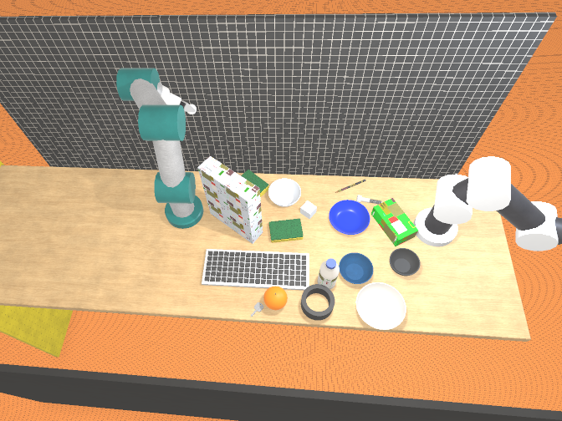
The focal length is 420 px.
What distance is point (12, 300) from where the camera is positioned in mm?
1382

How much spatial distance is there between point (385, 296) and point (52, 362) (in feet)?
5.987

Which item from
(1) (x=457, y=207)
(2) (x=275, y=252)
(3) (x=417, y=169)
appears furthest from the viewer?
(3) (x=417, y=169)

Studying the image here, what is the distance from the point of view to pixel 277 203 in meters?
1.565

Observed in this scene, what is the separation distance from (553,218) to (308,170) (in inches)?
38.53

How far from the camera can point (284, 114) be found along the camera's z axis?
168.9cm

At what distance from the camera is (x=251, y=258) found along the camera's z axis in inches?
57.07

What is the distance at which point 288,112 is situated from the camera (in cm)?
167.7

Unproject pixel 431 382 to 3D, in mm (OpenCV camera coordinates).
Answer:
(742, 852, 2162)

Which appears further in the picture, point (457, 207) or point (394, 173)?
point (394, 173)

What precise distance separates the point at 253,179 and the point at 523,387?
5.580 ft

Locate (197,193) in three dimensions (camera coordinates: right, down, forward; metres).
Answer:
(-0.319, -0.066, 1.603)

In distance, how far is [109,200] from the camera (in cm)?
158.7

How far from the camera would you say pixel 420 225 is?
4.916ft

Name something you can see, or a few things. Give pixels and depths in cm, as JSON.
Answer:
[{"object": "bowl", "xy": [404, 261], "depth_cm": 146.2}, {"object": "bottle", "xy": [329, 273], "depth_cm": 131.1}, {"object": "box", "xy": [394, 222], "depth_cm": 148.2}]

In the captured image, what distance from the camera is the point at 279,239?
1.480m

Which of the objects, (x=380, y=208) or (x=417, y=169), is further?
(x=417, y=169)

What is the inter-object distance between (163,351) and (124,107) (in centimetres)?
129.0
